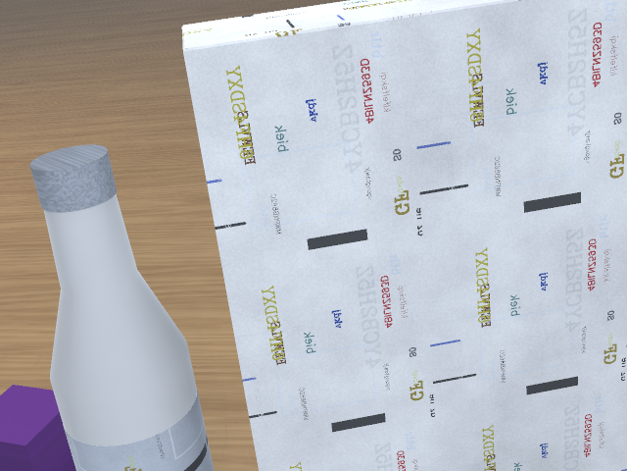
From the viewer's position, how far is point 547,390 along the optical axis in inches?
14.18

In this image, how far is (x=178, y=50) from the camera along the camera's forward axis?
1.792 meters

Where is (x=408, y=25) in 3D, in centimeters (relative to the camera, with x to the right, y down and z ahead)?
(3.3, -7.4, 28.8)

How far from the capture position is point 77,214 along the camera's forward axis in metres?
0.311

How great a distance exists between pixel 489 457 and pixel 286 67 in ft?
0.658

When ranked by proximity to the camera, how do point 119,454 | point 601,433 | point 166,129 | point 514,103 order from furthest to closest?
point 166,129 > point 601,433 > point 119,454 > point 514,103

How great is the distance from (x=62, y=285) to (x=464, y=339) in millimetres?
167

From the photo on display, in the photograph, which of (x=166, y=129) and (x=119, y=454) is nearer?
(x=119, y=454)

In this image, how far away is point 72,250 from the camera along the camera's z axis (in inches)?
12.47

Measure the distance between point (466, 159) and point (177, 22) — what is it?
1.991 metres

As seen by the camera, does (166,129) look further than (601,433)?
Yes

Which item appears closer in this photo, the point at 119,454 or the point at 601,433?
the point at 119,454

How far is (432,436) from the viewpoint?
360 millimetres

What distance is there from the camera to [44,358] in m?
0.636

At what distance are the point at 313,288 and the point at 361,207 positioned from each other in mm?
38

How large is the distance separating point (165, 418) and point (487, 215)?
6.17 inches

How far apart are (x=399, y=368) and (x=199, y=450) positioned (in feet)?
0.320

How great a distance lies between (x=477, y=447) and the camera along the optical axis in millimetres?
367

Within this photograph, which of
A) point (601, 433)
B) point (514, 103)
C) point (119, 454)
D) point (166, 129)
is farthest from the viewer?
point (166, 129)

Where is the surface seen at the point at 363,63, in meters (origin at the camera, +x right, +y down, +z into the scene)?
(0.018, -0.061, 0.291)

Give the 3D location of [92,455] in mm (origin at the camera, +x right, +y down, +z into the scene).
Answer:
(-93, 93, 341)

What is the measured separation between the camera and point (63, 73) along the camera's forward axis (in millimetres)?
1714

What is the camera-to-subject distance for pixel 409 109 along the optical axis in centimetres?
30.0
